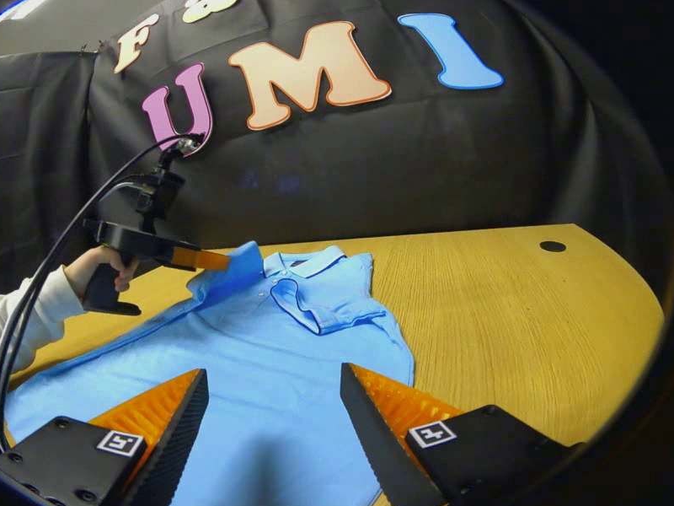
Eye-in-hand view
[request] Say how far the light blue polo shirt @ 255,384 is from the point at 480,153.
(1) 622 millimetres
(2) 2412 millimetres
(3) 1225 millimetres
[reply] 1
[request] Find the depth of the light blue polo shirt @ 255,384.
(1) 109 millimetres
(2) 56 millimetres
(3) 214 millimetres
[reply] 3
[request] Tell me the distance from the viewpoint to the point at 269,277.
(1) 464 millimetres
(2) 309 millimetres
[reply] 1
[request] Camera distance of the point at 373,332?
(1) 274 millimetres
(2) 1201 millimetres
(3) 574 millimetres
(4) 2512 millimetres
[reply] 1
